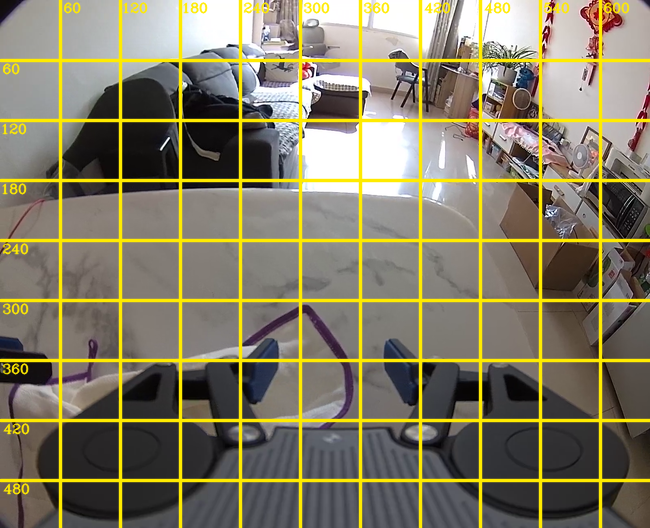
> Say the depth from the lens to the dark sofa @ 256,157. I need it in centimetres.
approximately 99.7 centimeters
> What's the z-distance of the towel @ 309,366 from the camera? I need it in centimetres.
approximately 19.6 centimeters
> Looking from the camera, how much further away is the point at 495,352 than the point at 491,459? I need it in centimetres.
approximately 18.7 centimeters
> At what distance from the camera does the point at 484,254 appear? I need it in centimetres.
approximately 32.3 centimeters
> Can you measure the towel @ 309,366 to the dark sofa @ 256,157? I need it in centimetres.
approximately 96.7 centimeters
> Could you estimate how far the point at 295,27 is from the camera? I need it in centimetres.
approximately 318.9 centimeters
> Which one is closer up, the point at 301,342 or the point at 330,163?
the point at 301,342
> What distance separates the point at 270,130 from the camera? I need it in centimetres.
approximately 105.4 centimeters
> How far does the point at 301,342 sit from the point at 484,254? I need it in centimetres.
approximately 23.8 centimeters
